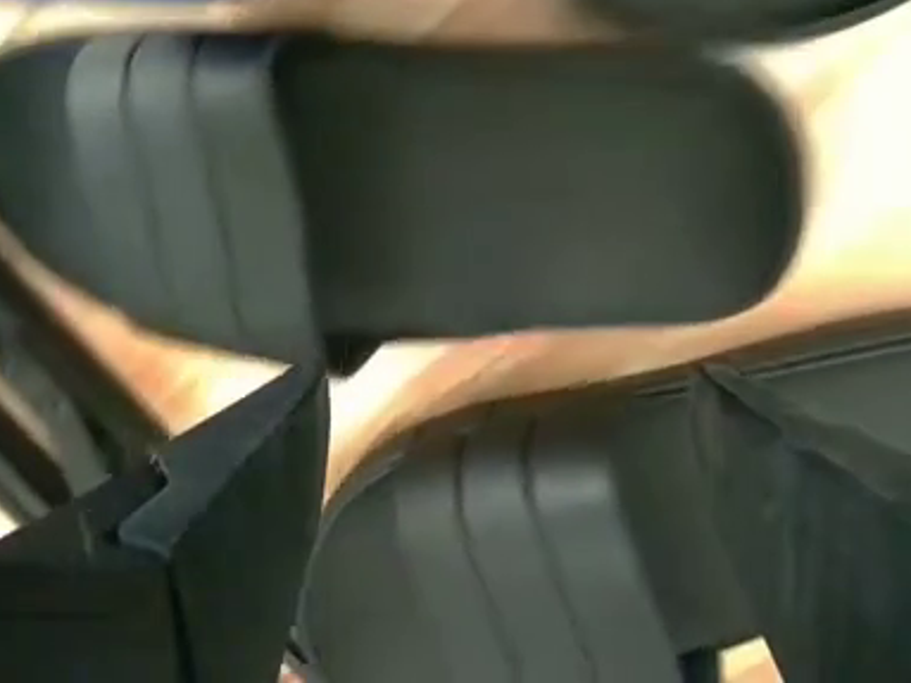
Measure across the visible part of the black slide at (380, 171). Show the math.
Physical span ≈ 9.1 cm
Opposite edges: (380, 44), (380, 339)
Apparent span = 339 - 44 = 295 px
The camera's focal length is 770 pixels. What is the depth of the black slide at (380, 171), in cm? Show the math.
Depth = focal length · physical span / apparent span = 770 · 9.1 / 295 = 23.8 cm
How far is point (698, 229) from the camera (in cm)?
22.2
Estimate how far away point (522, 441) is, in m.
0.238
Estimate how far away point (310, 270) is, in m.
0.245
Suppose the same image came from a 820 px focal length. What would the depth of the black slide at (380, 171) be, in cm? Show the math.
Depth = focal length · physical span / apparent span = 820 · 9.1 / 295 = 25.3 cm
